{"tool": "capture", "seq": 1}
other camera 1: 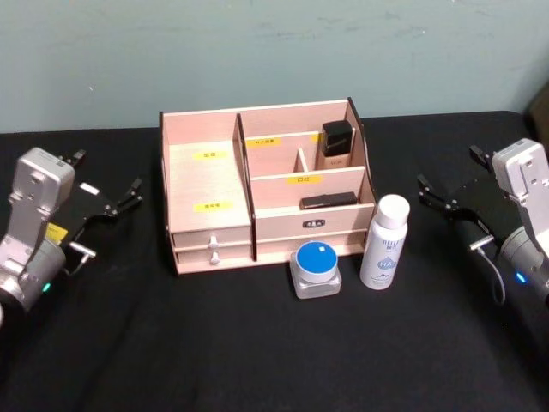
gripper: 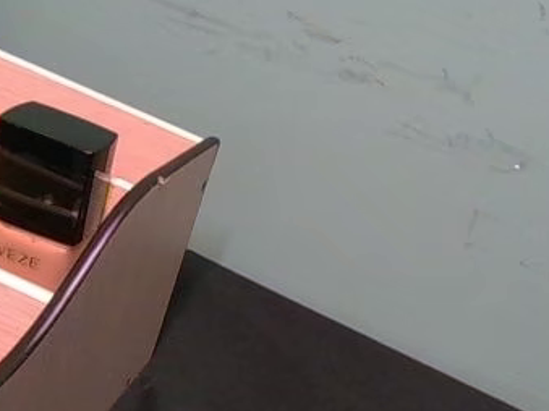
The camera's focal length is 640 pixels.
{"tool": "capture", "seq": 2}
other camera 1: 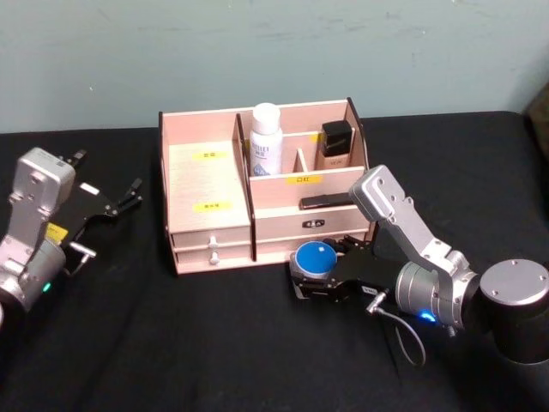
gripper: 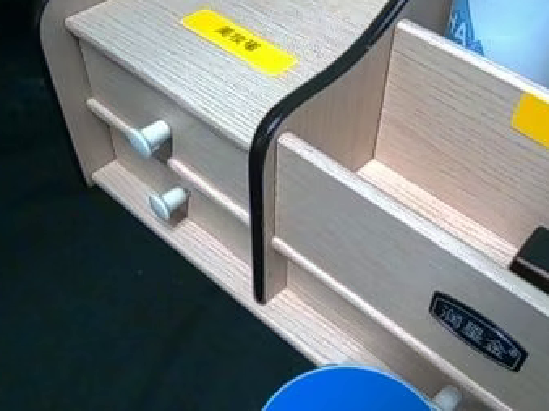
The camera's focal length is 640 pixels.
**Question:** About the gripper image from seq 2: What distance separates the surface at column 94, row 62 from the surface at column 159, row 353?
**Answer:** ~116 mm.

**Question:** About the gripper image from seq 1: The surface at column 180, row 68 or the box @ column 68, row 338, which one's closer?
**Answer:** The box @ column 68, row 338.

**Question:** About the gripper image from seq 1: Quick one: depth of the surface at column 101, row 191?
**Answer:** ~252 mm.

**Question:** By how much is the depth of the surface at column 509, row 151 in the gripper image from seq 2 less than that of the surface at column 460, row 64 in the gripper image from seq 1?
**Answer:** 197 mm.

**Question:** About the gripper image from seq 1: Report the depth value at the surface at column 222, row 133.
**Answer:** ~466 mm.

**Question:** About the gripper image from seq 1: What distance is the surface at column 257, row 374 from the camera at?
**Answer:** ~376 mm.

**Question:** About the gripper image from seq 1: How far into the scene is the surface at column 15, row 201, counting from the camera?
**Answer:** ~240 mm.

